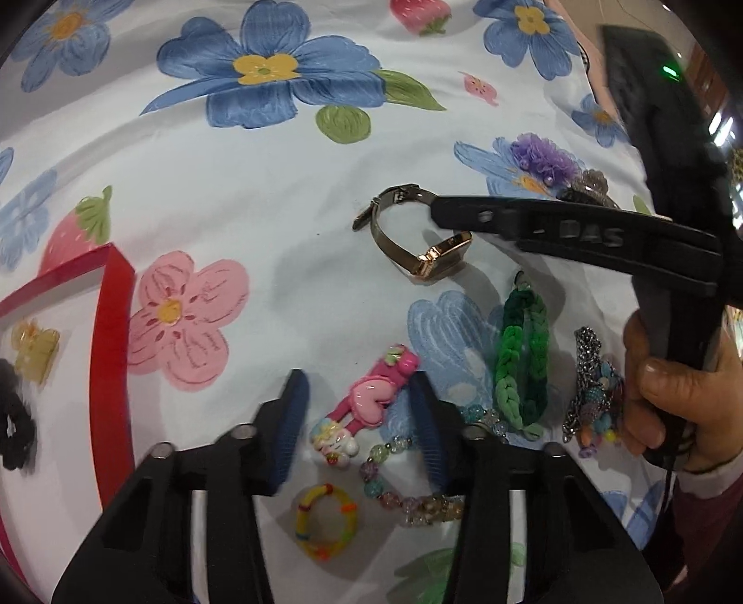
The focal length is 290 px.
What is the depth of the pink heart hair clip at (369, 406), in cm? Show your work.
Actual size ≈ 1.8 cm
Edges: (349, 391), (383, 418)
Apparent size = √((383 − 349)² + (418 − 391)²) = 43 px
Distance from the camera = focal length × actual size ÷ apparent size = 290 × 1.8 ÷ 43 = 12.1 cm
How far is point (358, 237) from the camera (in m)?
0.155
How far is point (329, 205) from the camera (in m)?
0.162
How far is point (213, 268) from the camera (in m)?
0.138
